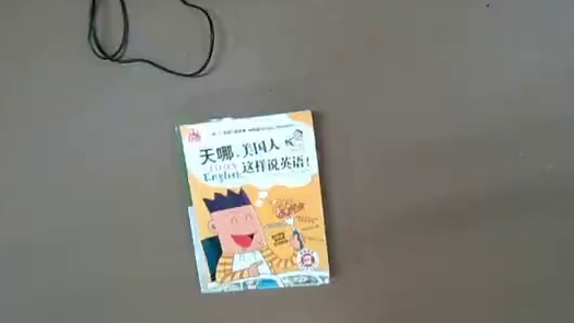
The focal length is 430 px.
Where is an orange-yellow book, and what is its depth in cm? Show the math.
Pixel: (259, 202)
Edges: (246, 119), (266, 288)
Span in the image = sqrt((266 - 246)**2 + (288 - 119)**2) = 170 px
Physical span ~ 23.5 cm
Distance from the camera = focal length * physical span / span in the image = 430 * 23.5 / 170 = 59.4 cm
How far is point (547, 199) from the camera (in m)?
0.592
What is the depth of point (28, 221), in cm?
61.6
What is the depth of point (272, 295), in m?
0.630
